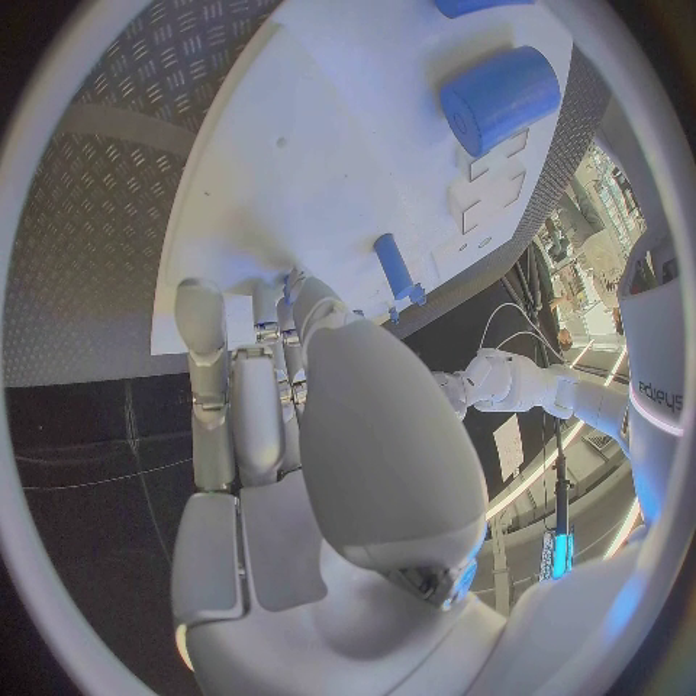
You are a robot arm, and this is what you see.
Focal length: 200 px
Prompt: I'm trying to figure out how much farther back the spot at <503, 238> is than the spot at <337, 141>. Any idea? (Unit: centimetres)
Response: 18.1 cm

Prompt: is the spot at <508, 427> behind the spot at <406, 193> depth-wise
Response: yep

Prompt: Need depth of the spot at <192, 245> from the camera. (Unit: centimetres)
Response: 8.2 cm

